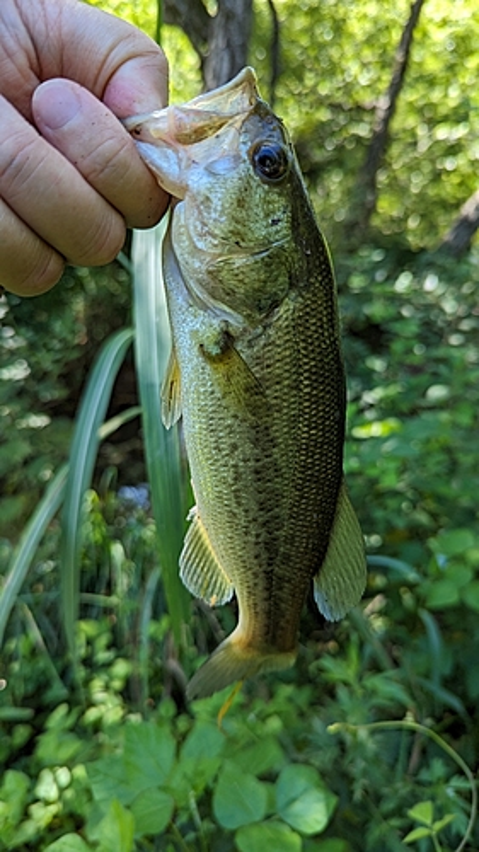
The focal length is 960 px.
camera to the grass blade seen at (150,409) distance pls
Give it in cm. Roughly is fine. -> About 35 cm.
